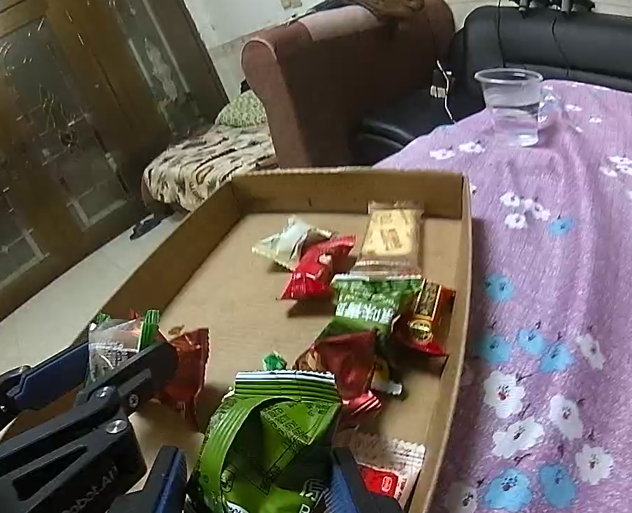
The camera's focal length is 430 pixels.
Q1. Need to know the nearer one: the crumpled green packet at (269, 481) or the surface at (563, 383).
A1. The crumpled green packet at (269, 481).

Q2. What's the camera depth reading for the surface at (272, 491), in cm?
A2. 9.8 cm.

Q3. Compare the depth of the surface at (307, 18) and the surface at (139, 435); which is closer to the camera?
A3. The surface at (139, 435).

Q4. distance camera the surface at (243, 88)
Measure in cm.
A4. 298.5 cm.

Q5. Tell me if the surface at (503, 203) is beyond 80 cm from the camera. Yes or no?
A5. No.

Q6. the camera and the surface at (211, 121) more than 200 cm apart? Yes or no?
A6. Yes.

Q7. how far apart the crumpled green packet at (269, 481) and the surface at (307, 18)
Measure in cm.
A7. 145.3 cm.

